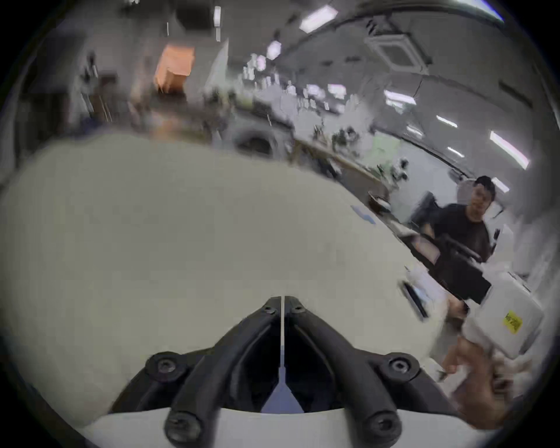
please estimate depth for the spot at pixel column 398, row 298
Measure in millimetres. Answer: 390 millimetres
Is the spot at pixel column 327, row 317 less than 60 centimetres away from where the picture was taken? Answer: yep
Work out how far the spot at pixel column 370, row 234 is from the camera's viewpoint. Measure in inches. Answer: 27.5 inches
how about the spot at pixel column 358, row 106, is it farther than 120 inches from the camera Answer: yep
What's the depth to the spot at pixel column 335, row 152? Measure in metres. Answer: 4.227 metres
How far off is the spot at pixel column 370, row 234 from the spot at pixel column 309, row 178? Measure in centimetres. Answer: 52.3 centimetres
